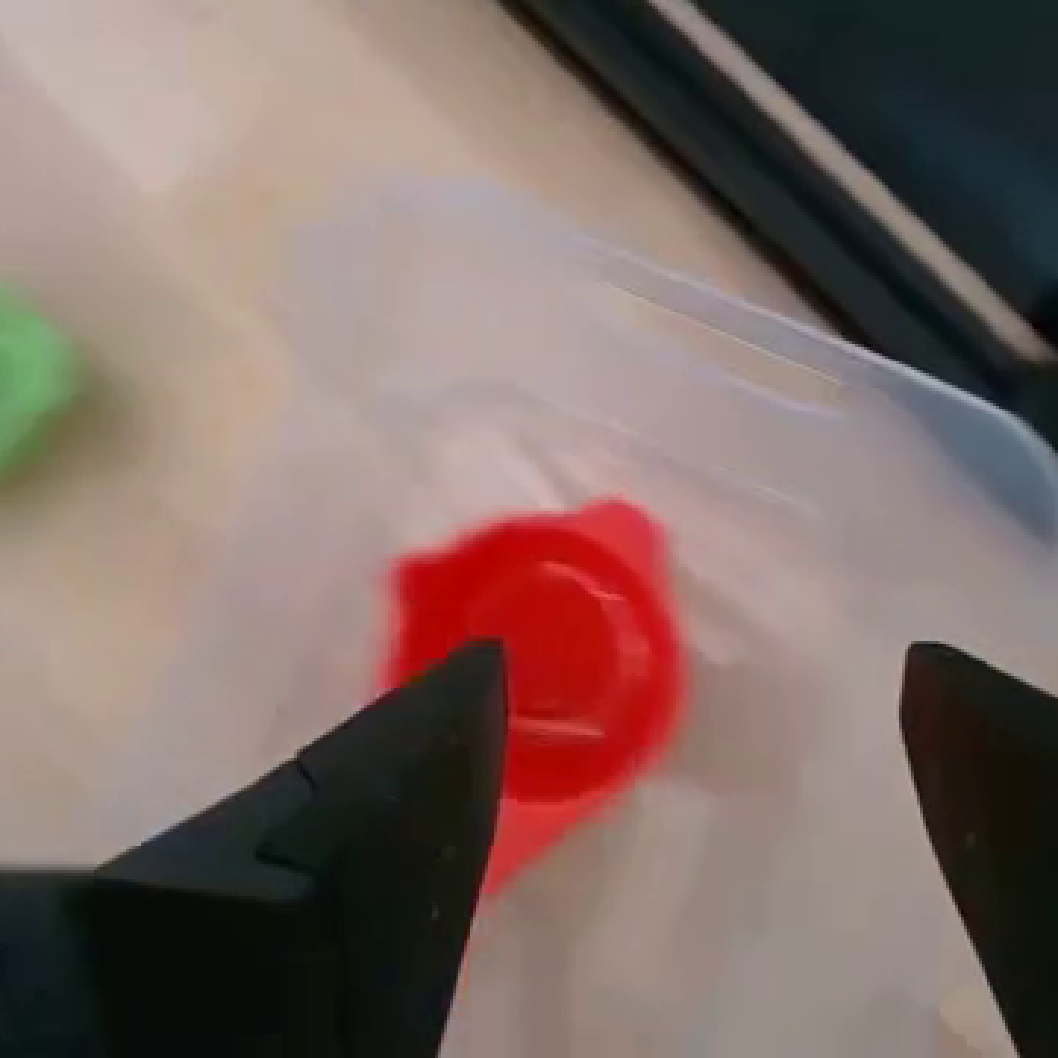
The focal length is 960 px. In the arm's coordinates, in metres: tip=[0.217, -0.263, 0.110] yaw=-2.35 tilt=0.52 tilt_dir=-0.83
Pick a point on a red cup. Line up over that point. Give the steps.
Red cup: pixel (589, 653)
Going straight down, the gripper lands at: (655, 691)
Gap right in the image ≈ -0.013 m
Gap up in the image ≈ 0.007 m
Image right, in the arm's axes = (cos(yaw), sin(yaw)) = (cos(-2.35), sin(-2.35)) = (-0.703, -0.711)
Image up, in the arm's axes = (-sin(yaw), cos(yaw)) = (0.711, -0.703)
Move = gap right × image right + gap up × image up = -0.013 × (-0.703, -0.711) + 0.007 × (0.711, -0.703) = (0.014, 0.004) m
Target = tip + move = (0.217, -0.263) + (0.014, 0.004) = (0.231, -0.259) m
Distance to move = √(0.014² + 0.004²) = 0.015 m
Lined up before moving (within 0.02 m)? 0.015 < 0.02, so yes
